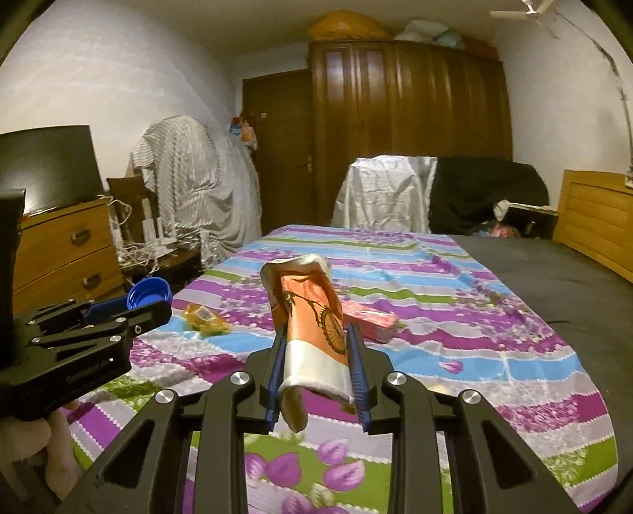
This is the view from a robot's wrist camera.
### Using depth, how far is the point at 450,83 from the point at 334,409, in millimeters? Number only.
2601

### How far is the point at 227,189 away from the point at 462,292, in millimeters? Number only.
1671

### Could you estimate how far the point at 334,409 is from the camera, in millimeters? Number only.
285

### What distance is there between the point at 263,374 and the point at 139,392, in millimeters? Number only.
342

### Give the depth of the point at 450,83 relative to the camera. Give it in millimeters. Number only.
1693

